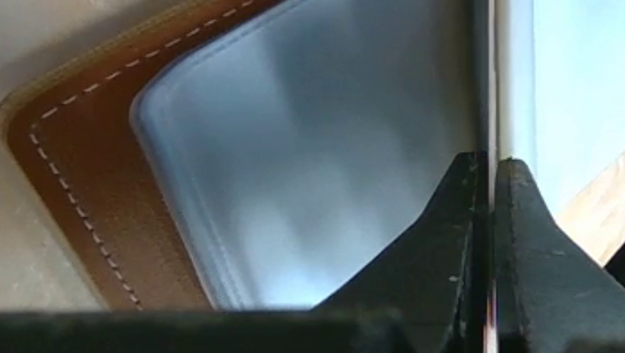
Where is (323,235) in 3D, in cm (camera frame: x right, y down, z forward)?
(0.3, 1.1, 15.1)

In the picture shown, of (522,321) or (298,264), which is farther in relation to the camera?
(298,264)

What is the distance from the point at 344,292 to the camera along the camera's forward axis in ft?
0.287

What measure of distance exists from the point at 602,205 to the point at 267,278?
0.138 meters

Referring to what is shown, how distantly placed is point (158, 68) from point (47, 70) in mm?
14

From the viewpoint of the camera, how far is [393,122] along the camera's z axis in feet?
0.487

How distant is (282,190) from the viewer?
13.9 cm

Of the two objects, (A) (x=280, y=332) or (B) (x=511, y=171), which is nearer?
(A) (x=280, y=332)

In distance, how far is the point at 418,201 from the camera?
16.4 centimetres

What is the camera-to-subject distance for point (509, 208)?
11.1 centimetres

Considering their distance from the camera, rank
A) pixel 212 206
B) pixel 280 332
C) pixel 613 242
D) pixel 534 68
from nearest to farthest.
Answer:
pixel 280 332 → pixel 212 206 → pixel 534 68 → pixel 613 242

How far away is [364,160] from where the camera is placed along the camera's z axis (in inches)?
5.84

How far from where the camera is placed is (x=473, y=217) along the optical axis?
11.0 centimetres

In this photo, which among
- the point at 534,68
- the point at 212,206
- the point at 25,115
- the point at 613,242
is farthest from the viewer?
the point at 613,242

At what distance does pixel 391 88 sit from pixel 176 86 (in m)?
0.043

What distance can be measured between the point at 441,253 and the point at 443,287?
11mm

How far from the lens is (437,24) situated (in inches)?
5.67

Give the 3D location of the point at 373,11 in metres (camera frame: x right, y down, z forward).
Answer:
(0.010, -0.028, 0.132)

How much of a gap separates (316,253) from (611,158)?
0.315 feet

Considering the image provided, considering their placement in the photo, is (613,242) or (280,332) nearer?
(280,332)

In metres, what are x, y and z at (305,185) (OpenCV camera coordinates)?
(-0.001, 0.001, 0.141)

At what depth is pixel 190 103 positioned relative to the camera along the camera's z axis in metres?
0.119

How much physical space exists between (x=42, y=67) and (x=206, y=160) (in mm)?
27
